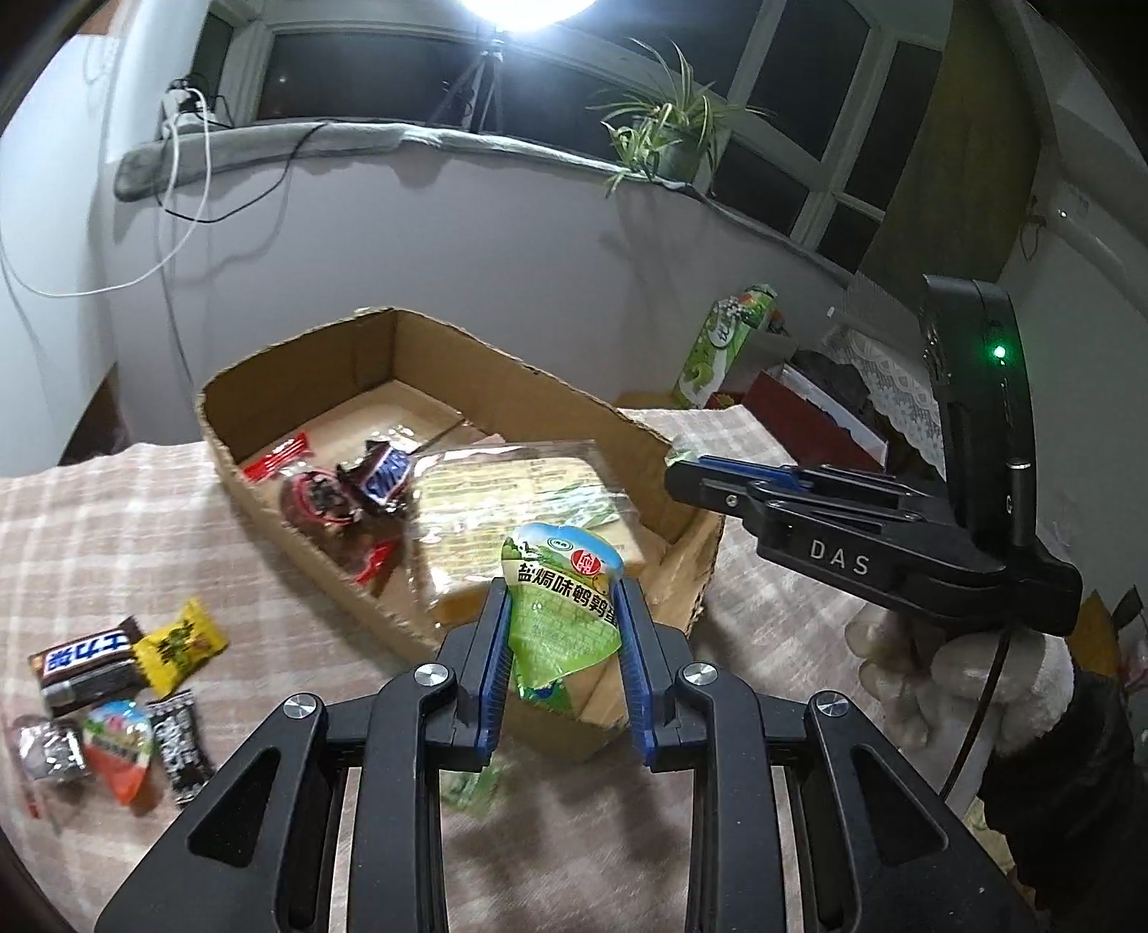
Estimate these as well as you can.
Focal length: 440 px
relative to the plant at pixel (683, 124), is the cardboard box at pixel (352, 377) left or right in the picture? Left
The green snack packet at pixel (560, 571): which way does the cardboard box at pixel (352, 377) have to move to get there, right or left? Right
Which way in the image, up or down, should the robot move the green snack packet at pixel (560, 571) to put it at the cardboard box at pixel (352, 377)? Up
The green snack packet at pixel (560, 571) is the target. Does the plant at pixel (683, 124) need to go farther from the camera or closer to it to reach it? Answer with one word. Closer
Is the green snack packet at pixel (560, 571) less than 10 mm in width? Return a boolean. False
